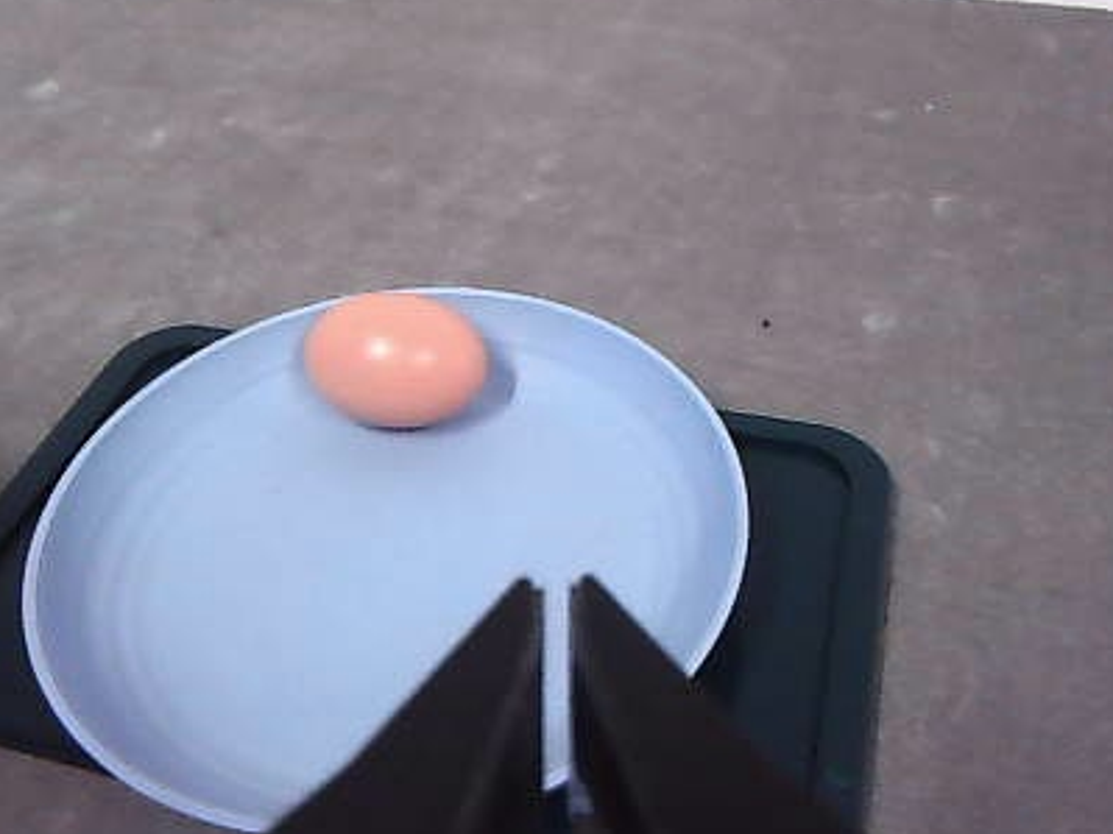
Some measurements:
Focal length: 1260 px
The real width of the egg near (394, 358) is roughly 57 millimeters.
In the real scene, the plate near (258, 567) and the egg near (394, 358) are separated by 73 millimeters, point to point.
